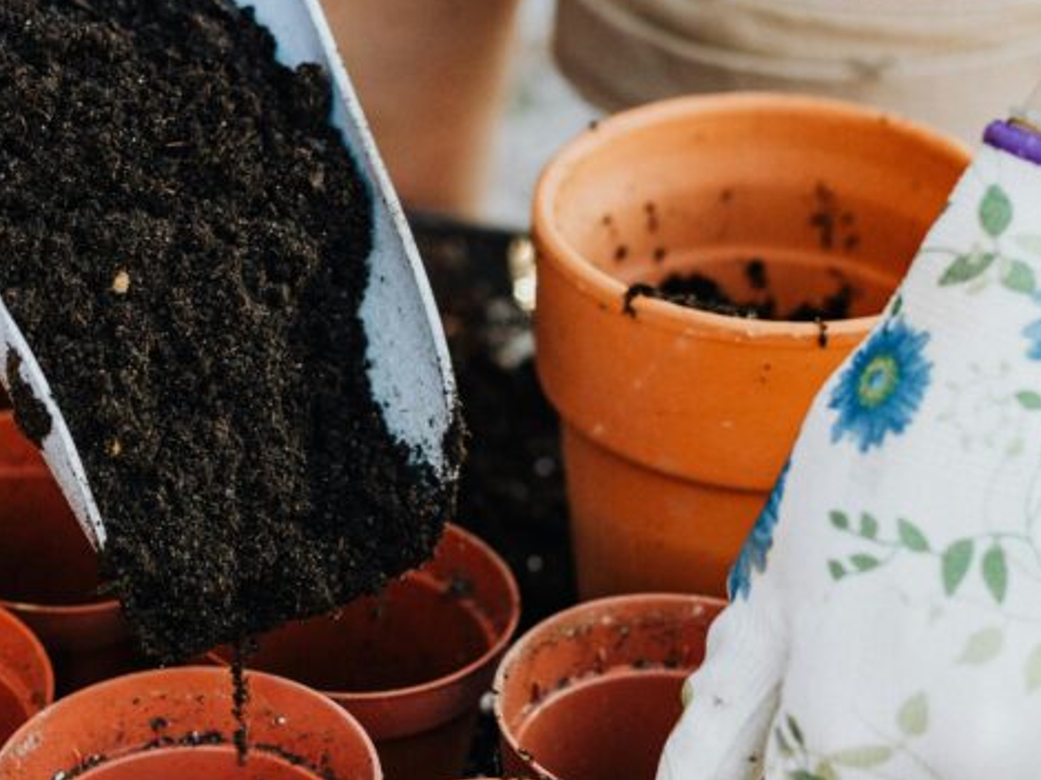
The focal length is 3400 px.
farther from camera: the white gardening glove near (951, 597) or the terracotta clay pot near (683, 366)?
The terracotta clay pot.
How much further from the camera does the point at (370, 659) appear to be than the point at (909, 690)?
20.3 cm.
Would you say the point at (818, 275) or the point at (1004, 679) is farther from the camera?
The point at (818, 275).
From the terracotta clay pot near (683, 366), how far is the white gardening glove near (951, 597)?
14.3 cm.
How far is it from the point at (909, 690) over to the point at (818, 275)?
22.7 cm.
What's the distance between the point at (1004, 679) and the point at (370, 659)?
24.6 cm.
